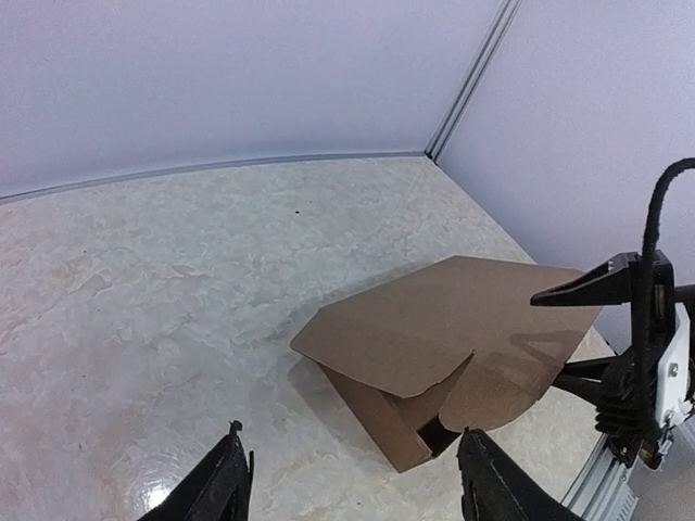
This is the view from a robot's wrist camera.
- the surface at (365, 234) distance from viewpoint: 61.6 centimetres
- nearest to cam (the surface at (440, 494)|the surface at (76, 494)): The surface at (76, 494)
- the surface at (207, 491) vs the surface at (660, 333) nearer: The surface at (207, 491)
